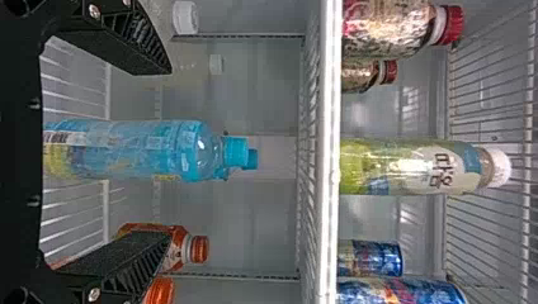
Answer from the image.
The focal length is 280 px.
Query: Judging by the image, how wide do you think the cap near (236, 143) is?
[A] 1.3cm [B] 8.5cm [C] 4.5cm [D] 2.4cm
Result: D
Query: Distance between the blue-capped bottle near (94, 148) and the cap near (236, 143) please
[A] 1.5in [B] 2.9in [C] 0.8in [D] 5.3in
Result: D
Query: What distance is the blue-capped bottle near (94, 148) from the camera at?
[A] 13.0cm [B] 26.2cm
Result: B
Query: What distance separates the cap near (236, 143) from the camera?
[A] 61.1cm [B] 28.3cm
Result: B
